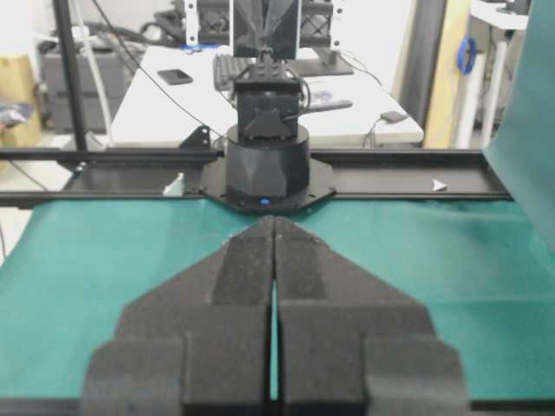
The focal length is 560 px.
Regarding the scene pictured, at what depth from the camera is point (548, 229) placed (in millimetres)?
649

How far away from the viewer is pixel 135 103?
1.195 meters

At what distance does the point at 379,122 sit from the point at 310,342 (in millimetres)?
1081

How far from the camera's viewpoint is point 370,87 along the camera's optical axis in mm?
1330

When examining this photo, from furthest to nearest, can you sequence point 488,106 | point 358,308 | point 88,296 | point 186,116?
point 488,106
point 186,116
point 88,296
point 358,308

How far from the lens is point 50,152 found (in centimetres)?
91.5

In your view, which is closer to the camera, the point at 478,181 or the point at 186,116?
the point at 478,181

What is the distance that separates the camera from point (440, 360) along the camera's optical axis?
0.264ft

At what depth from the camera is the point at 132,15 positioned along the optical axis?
3079mm

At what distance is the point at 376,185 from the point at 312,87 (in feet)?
1.704

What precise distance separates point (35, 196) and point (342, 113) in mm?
629

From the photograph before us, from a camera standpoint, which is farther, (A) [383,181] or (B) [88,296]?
(A) [383,181]

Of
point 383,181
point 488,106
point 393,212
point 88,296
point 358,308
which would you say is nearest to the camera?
point 358,308

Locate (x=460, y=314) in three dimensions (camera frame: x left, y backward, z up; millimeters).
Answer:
(-197, -596, -104)

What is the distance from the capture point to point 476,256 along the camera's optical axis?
27.23 inches

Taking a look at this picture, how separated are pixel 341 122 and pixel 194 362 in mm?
1067

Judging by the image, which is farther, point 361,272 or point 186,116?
point 186,116

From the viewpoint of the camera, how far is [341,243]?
2.336 ft

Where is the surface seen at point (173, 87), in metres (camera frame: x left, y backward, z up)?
(0.232, -1.292, 0.295)

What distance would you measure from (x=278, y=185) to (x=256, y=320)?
682mm

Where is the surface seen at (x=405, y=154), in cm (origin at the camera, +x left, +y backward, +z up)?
(-21.7, -93.3, 10.2)

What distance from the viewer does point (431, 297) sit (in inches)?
24.38

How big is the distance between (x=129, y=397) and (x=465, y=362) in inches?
20.06
